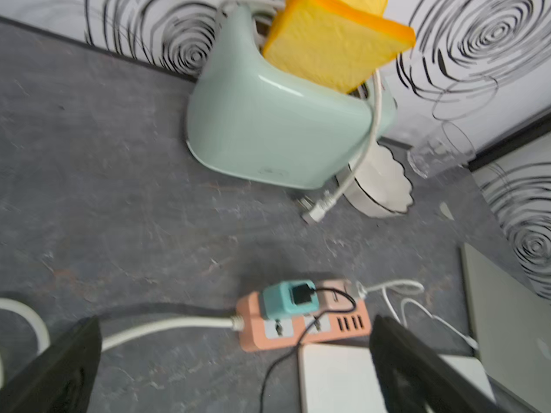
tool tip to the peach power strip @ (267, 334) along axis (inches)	4.9
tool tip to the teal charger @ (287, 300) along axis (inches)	4.7
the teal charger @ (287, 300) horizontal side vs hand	right
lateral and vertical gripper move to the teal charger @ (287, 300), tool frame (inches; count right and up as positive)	(1.9, -5.2)
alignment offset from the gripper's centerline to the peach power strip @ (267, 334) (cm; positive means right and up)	(3.3, -18.0)
